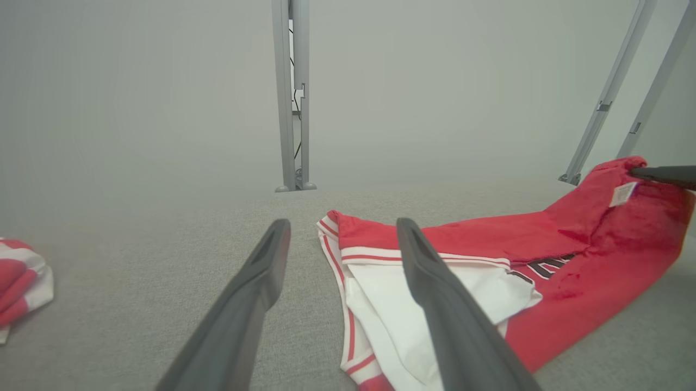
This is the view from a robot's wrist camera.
farther from camera: the point at (x=429, y=132) or the point at (x=409, y=21)? The more distant is the point at (x=429, y=132).
What's nearer the camera in this picture, the point at (x=604, y=228) or the point at (x=246, y=104)? The point at (x=604, y=228) is in front.
Distance between the point at (x=429, y=132) and the point at (x=242, y=118) please About 503 millimetres.
Estimate how far the point at (x=604, y=228) lies from the point at (x=371, y=68) in the physical scene. That's roughly 560 millimetres.
Tell me the distance from the viewpoint to the point at (x=405, y=14). About 607 millimetres from the camera.
